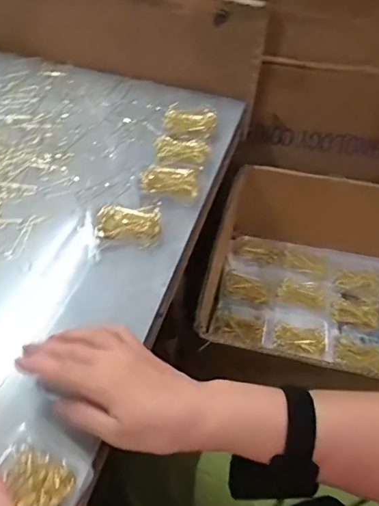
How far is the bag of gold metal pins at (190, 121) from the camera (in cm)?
67.0
